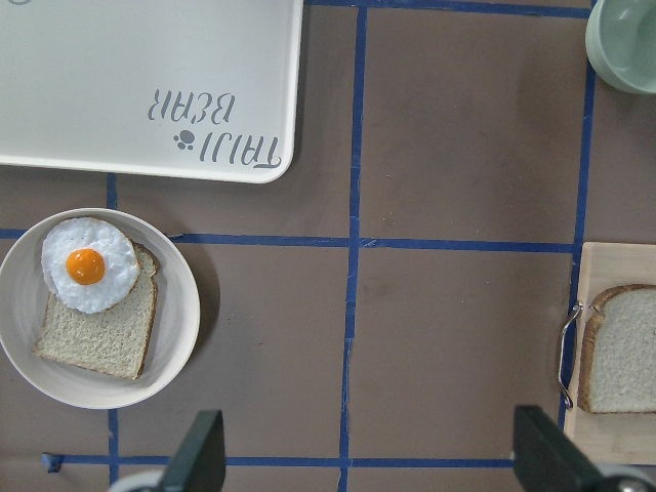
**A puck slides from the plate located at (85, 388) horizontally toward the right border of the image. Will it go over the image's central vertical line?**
yes

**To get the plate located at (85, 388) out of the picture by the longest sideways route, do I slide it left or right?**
right

